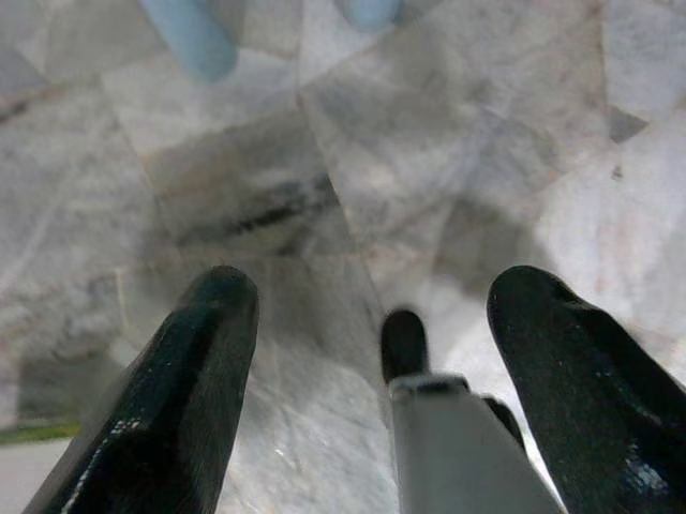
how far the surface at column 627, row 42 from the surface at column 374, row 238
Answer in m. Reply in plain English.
The segment joining the surface at column 627, row 42 and the surface at column 374, row 238 has a length of 0.466 m.
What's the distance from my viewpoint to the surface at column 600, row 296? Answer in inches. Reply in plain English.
In camera coordinates, the surface at column 600, row 296 has a depth of 24.8 in.
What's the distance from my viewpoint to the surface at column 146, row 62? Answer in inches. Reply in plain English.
In this image, the depth of the surface at column 146, row 62 is roughly 27.1 in.
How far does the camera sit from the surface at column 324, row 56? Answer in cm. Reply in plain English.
From the lens, the surface at column 324, row 56 is about 66.4 cm away.
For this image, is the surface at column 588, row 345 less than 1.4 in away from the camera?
No
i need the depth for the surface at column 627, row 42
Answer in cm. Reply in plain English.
The surface at column 627, row 42 sits 63.1 cm from the camera.
